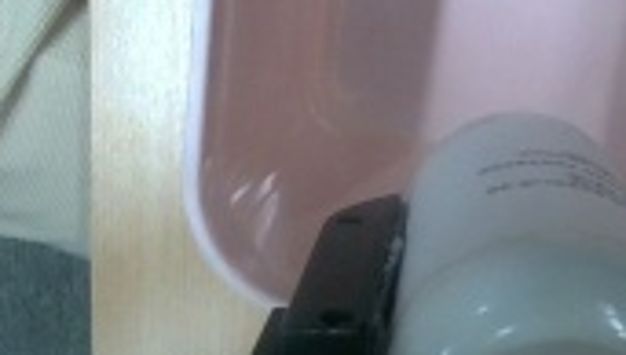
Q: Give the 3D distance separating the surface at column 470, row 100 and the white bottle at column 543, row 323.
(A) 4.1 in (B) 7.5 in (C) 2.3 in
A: (B)
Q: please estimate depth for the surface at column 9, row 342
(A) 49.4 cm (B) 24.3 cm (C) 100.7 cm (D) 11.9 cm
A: (C)
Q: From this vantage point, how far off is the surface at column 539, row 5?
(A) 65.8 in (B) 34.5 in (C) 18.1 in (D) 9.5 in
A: (D)
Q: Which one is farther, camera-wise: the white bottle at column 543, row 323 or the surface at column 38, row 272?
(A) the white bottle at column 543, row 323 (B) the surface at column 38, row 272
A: (B)
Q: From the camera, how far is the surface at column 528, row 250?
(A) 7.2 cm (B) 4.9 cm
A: (A)
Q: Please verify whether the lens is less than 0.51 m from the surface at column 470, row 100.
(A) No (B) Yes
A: (B)
